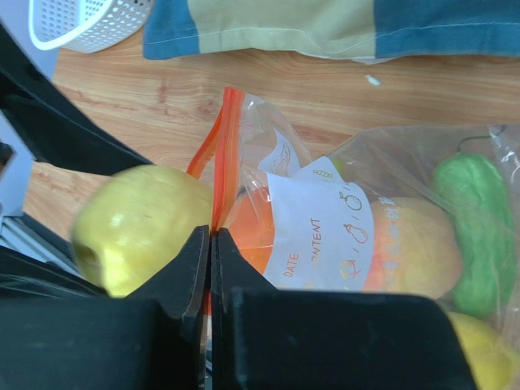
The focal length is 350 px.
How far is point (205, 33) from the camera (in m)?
0.381
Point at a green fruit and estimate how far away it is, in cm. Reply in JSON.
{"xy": [470, 186], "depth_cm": 27.4}
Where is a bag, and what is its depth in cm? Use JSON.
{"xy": [417, 179], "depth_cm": 30.3}
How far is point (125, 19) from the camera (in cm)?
50.6
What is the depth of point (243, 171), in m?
0.165
